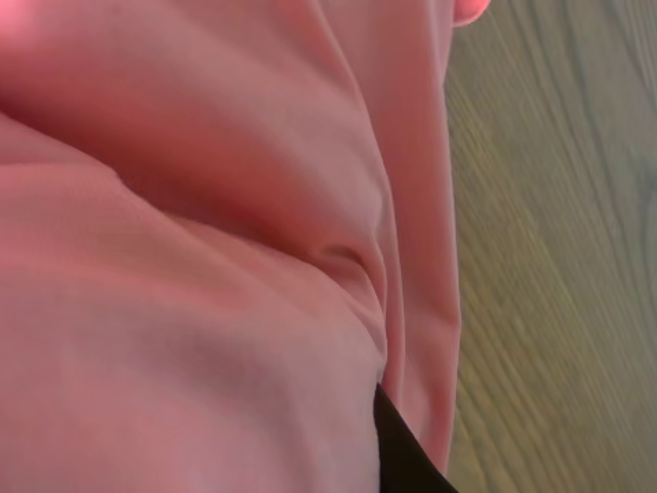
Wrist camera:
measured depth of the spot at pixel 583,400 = 35.5 cm.
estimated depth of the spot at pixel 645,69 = 32.5 cm.
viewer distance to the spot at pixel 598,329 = 34.8 cm.
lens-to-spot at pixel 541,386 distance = 32.8 cm.
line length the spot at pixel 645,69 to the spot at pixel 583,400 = 25.6 cm.
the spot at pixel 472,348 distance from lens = 29.0 cm.
